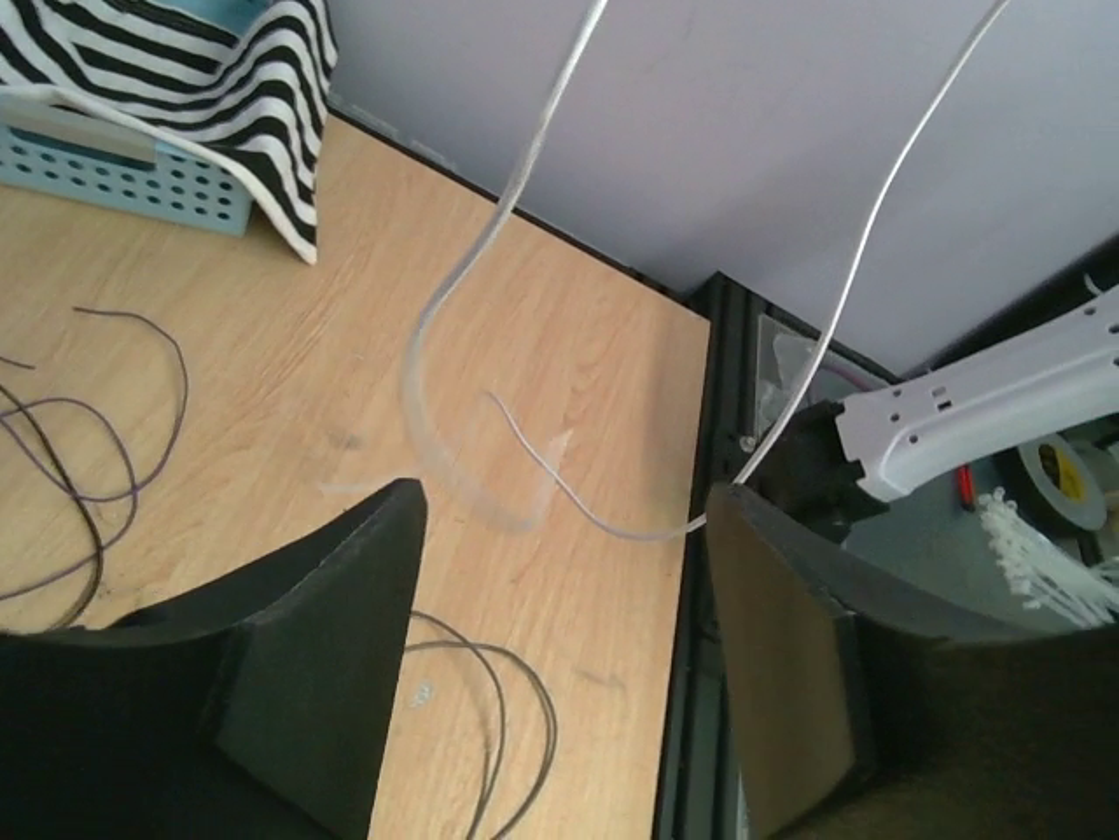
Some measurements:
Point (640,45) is 16.3 cm above the table.
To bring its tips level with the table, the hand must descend 30.0 cm.
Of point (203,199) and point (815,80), point (203,199) is lower.
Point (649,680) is 0.0 cm above the table.
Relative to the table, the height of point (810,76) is 21.7 cm.
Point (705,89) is 16.1 cm above the table.
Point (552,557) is 0.0 cm above the table.
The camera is 42.5 cm above the table.
